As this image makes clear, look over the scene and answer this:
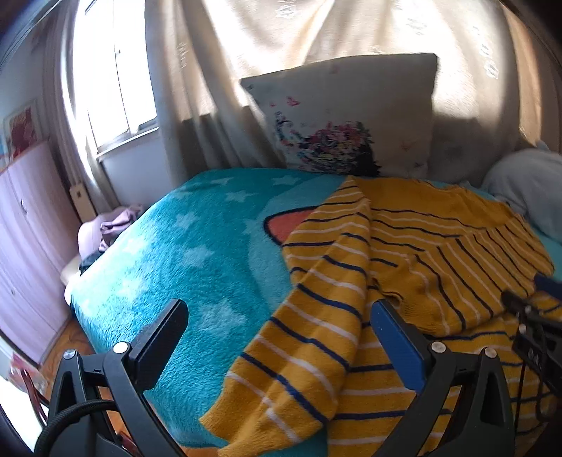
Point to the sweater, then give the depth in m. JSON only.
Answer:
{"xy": [415, 267], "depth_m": 0.204}

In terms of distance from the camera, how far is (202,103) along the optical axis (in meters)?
0.498

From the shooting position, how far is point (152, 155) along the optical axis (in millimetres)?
703

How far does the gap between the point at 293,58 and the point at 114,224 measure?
82.9 cm

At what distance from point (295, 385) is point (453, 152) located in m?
0.582

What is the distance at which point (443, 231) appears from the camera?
0.248 m

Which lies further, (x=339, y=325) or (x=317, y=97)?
(x=317, y=97)

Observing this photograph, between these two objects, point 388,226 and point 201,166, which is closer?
point 388,226

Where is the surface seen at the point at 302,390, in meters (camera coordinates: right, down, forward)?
(0.015, 0.097, 0.111)

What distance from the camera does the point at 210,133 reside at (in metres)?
0.551

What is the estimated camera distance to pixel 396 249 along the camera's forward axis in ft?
0.765

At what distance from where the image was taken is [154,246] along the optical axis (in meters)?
0.327

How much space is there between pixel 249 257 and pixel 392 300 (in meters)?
0.179

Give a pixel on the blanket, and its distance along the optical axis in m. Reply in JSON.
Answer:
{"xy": [183, 253], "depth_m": 0.301}

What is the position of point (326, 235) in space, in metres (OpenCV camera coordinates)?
(0.060, -0.002, 0.271)

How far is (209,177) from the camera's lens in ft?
1.730

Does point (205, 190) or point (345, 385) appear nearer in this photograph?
point (345, 385)

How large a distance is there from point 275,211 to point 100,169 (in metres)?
1.167

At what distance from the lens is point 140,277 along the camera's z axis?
269 millimetres
